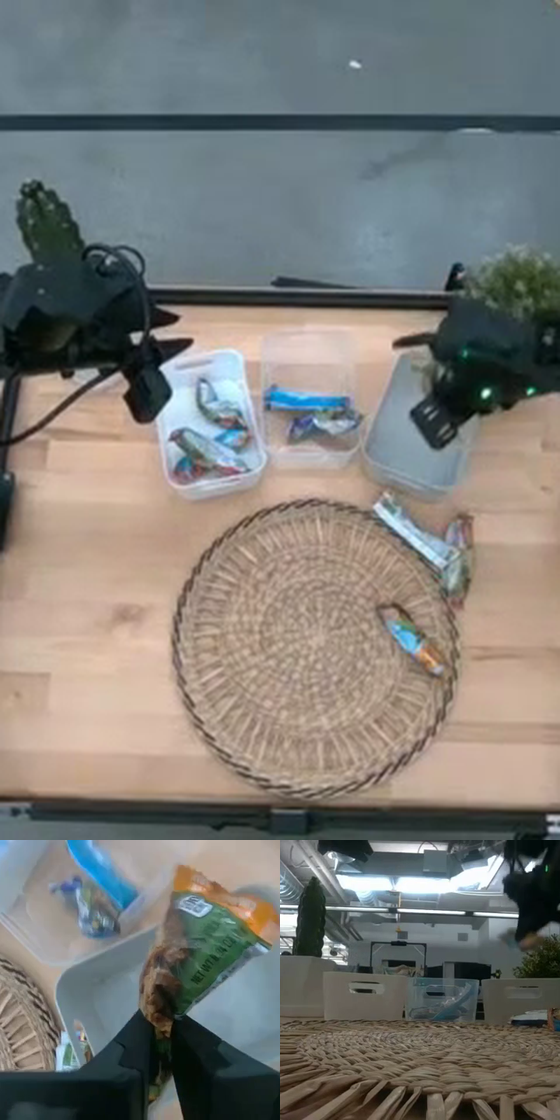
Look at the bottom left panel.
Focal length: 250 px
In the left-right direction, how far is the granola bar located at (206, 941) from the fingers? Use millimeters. Right: 12 millimeters
